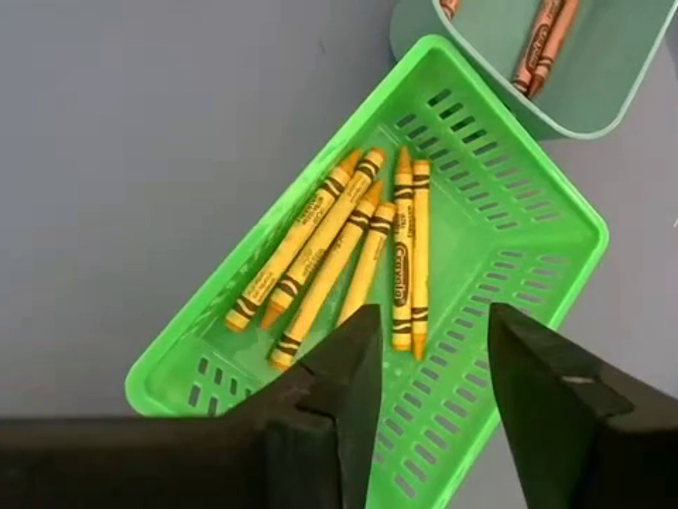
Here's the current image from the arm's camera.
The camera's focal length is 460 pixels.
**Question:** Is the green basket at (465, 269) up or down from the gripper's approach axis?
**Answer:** Down.

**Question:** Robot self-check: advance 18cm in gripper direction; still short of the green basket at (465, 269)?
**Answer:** Nope.

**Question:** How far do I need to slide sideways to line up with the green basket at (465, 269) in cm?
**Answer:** Right 2.4cm.

